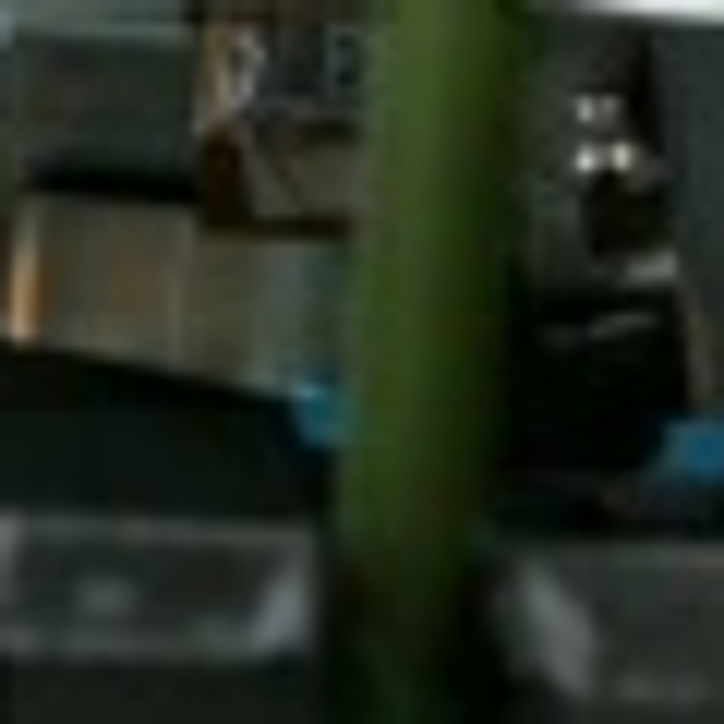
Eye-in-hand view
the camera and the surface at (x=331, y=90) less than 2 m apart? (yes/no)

Yes

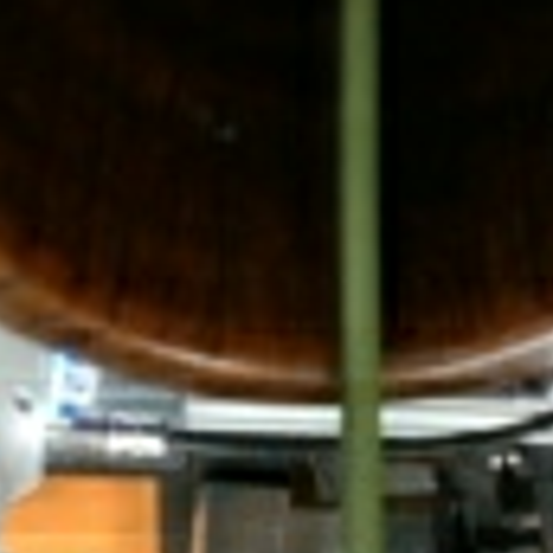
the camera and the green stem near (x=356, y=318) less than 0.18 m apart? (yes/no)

Yes

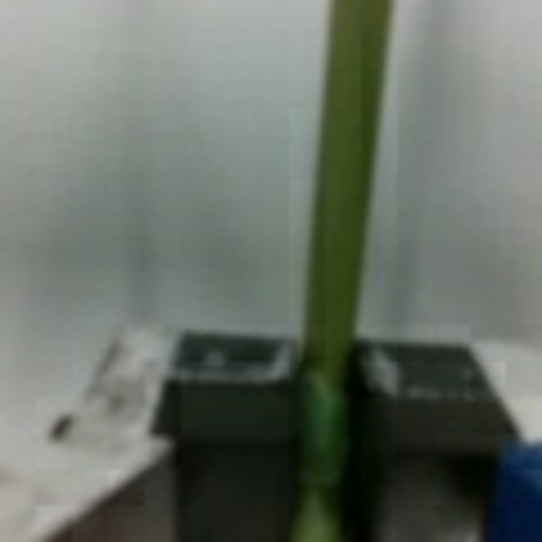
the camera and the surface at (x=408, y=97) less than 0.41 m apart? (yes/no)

Yes

